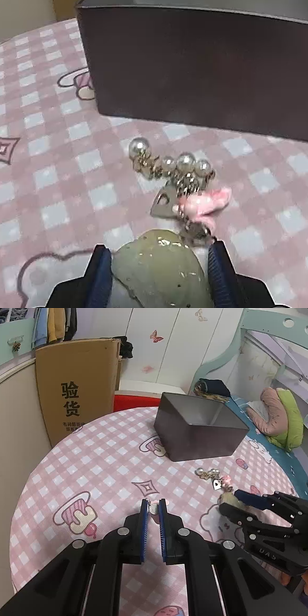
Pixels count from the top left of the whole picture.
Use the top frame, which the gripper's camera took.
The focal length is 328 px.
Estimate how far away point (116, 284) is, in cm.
12.4
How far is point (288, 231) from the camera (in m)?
0.133
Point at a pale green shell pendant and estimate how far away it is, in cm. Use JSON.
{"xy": [165, 286], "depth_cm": 11.4}
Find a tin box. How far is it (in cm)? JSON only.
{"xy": [226, 70], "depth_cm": 14.3}
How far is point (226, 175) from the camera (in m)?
0.154
